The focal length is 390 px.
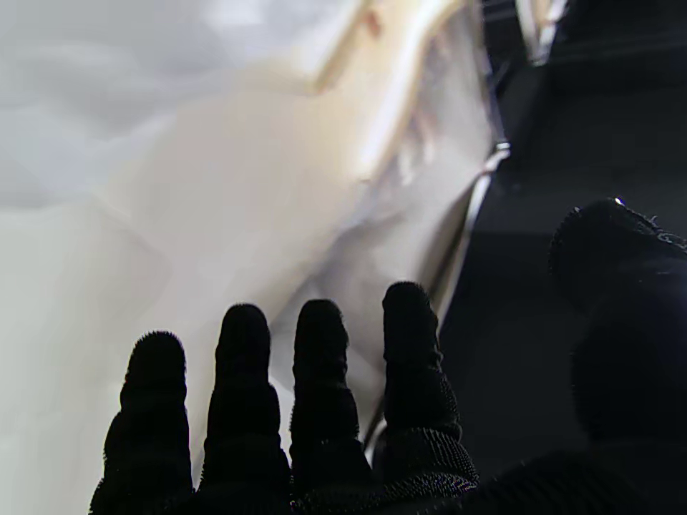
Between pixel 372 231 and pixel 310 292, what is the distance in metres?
0.18

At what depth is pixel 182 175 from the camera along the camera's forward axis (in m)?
0.44

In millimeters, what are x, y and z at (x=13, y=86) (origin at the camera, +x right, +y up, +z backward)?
(-286, 149, -339)

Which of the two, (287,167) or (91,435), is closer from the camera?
(91,435)

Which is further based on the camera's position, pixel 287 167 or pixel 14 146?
pixel 287 167

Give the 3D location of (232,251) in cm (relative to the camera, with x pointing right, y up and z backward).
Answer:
(-13.7, 0.7, -48.6)

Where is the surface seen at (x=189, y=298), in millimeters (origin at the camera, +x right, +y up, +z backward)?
(-174, -47, -446)

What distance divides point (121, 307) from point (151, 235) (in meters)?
0.08

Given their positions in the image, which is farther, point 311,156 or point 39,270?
point 311,156

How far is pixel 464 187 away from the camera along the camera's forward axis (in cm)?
98.5

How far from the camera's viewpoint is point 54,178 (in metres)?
0.35

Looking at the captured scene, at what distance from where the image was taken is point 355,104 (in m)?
0.65

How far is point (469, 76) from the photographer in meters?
1.02

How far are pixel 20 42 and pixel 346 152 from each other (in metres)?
0.41

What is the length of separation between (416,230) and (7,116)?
0.67m

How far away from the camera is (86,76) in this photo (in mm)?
382

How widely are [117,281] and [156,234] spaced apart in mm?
62

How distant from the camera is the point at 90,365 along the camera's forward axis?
0.37 meters

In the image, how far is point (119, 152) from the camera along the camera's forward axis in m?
0.40

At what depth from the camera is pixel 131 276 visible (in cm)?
39.9

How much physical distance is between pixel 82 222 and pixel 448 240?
74.9 centimetres
